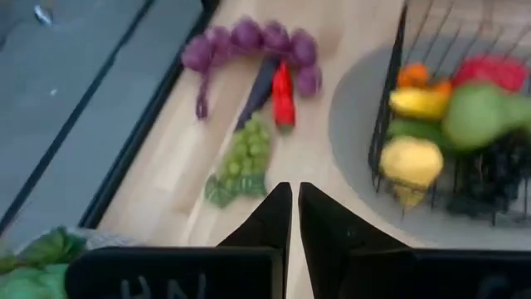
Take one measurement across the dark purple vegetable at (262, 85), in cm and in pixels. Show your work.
True size ≈ 12.7 cm
Edges: (249, 118), (275, 57)
Size in pixels = √((275 − 249)² + (118 − 57)²) = 66 px
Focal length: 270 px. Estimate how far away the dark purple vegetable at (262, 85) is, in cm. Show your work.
Depth = focal length × true size / size in pixels = 270 × 12.7 / 66 = 52.0 cm
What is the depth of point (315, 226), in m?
0.08
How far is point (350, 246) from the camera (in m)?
0.06
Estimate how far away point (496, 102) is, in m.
0.32
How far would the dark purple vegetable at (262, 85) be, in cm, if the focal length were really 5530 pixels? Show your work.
Depth = focal length × true size / size in pixels = 5530 × 12.7 / 66 = 1064.1 cm
